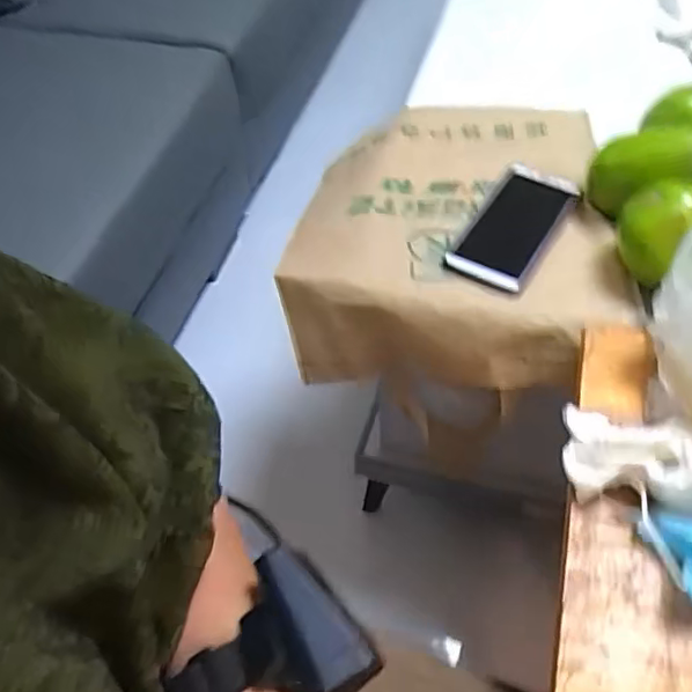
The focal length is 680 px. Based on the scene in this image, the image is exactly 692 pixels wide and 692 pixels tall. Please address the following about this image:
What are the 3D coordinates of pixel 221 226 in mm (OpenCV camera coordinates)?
(-235, -226, 1296)

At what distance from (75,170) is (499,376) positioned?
3.039 ft

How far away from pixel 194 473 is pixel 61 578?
0.092 metres

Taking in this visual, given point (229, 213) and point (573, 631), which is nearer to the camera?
point (573, 631)

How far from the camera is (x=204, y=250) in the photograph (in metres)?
1.293

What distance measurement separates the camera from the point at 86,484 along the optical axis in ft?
0.832

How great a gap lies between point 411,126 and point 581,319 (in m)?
0.300

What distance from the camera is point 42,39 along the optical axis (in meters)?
1.136

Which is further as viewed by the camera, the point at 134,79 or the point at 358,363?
the point at 134,79

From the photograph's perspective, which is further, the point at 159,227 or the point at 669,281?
the point at 159,227

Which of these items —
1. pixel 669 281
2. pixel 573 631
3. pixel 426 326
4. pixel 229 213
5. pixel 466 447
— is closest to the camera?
pixel 573 631

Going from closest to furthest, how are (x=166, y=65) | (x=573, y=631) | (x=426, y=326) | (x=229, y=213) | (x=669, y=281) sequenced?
1. (x=573, y=631)
2. (x=669, y=281)
3. (x=426, y=326)
4. (x=166, y=65)
5. (x=229, y=213)

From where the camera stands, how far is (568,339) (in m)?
0.552

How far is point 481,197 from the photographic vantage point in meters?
0.666

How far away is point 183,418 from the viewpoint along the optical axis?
1.136 ft

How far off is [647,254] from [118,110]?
95.9 cm

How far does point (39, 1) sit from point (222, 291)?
58.3cm

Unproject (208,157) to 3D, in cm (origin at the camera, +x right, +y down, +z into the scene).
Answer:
(-24.2, -33.2, 121.1)

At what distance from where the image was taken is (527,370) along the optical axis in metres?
0.581

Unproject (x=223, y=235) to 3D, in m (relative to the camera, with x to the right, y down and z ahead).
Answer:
(-0.234, -0.212, 1.315)

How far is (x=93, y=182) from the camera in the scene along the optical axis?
121.2 cm

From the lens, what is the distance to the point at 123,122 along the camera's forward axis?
118.9 cm

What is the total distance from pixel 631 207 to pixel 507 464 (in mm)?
391
